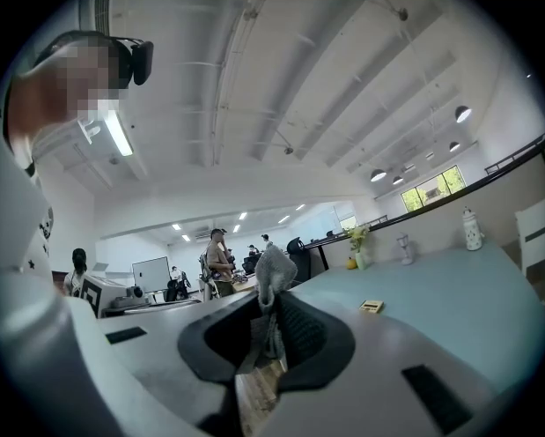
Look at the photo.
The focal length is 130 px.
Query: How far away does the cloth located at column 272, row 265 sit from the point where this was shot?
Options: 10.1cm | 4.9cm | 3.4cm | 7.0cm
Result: 10.1cm
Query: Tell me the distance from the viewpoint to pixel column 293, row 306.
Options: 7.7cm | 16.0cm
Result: 7.7cm
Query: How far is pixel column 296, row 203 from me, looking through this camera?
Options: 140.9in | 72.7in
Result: 140.9in
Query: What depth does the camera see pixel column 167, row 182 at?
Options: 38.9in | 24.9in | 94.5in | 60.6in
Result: 94.5in
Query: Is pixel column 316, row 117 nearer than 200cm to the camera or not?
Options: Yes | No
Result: No
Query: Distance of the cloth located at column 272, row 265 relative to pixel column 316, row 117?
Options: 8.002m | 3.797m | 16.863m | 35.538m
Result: 3.797m
